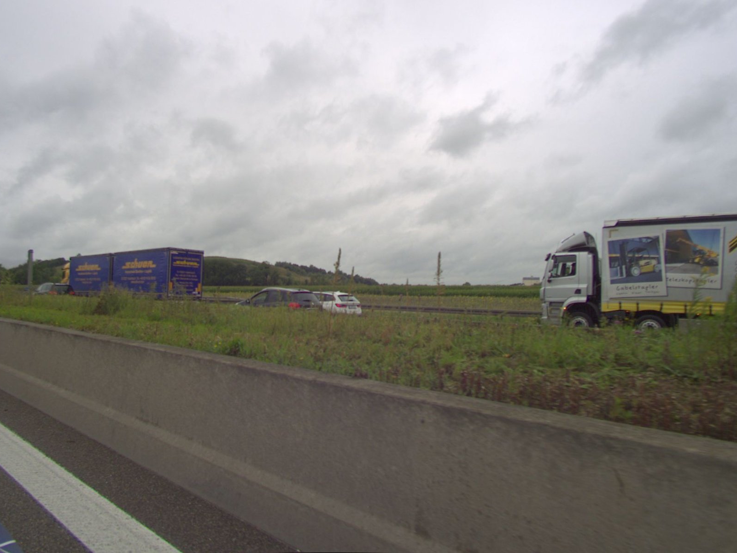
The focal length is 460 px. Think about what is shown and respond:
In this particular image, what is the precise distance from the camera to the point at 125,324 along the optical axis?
252 inches

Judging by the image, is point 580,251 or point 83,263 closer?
point 580,251

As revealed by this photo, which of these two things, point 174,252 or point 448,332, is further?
point 174,252

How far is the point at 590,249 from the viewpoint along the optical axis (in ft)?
55.9

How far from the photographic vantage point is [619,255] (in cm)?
1629

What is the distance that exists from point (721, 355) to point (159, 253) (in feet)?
98.2

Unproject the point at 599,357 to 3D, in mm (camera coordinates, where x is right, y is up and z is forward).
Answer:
(1594, -549, 3334)

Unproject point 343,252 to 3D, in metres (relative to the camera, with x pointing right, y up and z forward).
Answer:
(-0.27, 0.24, 4.69)

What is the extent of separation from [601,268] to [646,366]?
1498cm

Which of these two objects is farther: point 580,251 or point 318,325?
point 580,251

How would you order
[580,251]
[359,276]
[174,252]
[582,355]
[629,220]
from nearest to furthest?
[582,355], [359,276], [629,220], [580,251], [174,252]

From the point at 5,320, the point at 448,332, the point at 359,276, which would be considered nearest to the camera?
the point at 448,332

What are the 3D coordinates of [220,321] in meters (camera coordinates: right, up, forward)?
(-1.96, -0.59, 5.94)

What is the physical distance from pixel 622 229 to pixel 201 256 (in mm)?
23010

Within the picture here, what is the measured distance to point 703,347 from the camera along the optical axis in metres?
3.73

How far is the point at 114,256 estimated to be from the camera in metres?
32.7

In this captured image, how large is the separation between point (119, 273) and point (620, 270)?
30.8 meters

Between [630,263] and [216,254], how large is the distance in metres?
23.0

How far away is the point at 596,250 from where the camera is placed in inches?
654

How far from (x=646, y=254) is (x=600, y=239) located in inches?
58.4

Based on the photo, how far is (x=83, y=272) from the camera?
35.8 meters

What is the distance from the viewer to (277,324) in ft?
19.2

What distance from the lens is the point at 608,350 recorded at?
357 cm
